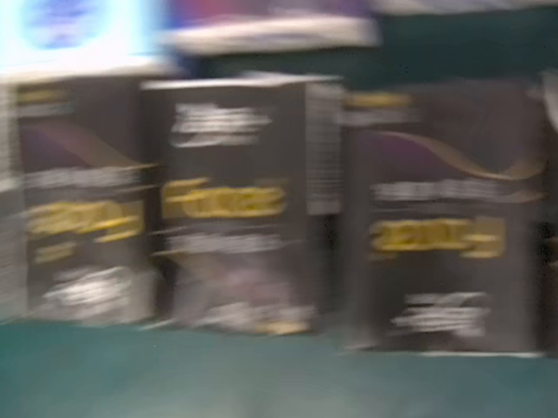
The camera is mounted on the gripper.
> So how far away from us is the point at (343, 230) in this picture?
13.7 centimetres.
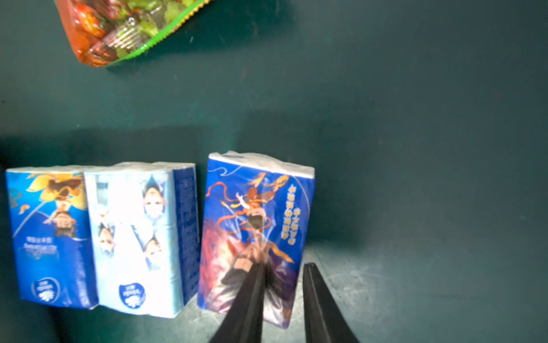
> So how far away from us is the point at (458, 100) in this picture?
9.8 centimetres.
